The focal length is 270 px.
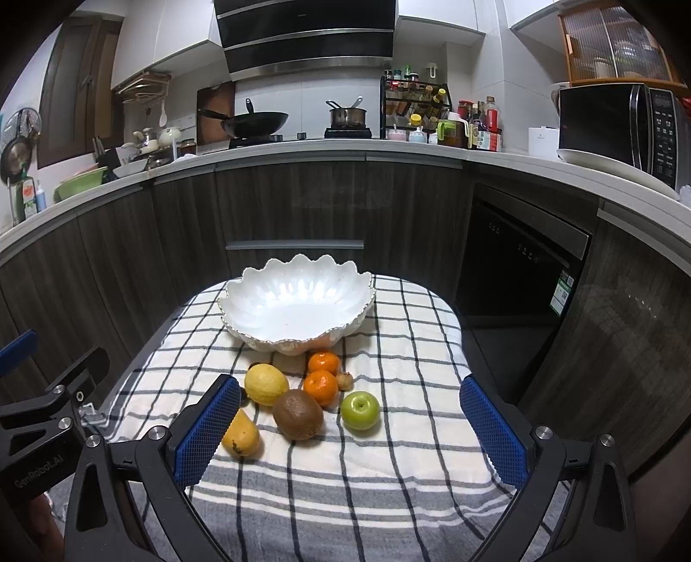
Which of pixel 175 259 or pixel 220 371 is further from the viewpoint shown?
pixel 175 259

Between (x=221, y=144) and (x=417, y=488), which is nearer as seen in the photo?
(x=417, y=488)

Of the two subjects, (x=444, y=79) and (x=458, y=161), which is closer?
(x=458, y=161)

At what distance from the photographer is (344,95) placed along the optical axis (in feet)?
3.74

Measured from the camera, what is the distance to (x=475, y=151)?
2.358ft

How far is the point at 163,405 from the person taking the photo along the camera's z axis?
30.1 cm

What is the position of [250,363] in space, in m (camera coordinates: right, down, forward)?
(-0.162, 0.107, 0.401)

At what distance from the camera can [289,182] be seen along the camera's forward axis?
903 millimetres

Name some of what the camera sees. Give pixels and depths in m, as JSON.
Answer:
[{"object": "checked cloth", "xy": [389, 432], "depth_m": 0.298}, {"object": "mango", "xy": [242, 435], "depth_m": 0.248}, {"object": "white scalloped bowl", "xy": [298, 311], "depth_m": 0.520}, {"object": "small brown fruit", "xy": [344, 381], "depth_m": 0.354}]

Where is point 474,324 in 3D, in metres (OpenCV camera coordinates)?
(0.450, 0.097, 0.882)

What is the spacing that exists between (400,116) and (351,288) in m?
1.15

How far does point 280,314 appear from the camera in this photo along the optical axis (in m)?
0.51

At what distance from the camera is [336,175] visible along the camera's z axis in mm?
884

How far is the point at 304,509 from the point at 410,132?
1308 mm

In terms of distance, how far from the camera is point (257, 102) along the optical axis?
115.3 centimetres

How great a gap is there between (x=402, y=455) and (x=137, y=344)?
1.20 metres

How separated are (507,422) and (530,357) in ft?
1.98

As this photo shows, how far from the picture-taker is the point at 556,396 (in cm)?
39.3
